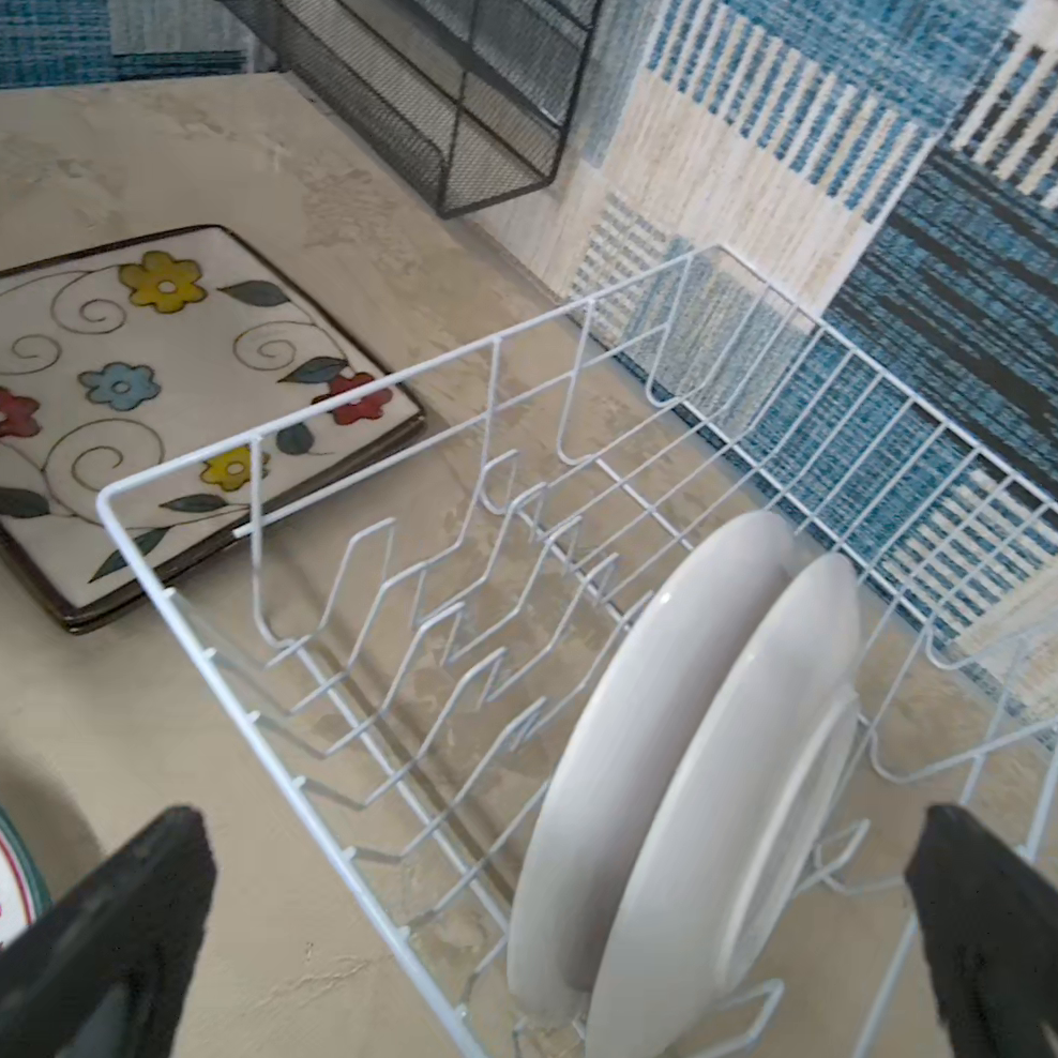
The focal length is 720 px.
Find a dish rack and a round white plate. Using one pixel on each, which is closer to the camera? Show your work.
Dish rack: at (399, 648), depth ≈ 39.2 cm
Round white plate: at (664, 675), depth ≈ 22.2 cm
Comparison: 22.2 < 39.2
Closer to the camera: round white plate
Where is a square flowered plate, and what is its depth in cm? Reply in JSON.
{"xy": [57, 371], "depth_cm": 39.4}
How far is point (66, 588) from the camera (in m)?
0.315
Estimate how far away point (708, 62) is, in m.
0.517
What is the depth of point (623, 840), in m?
0.211
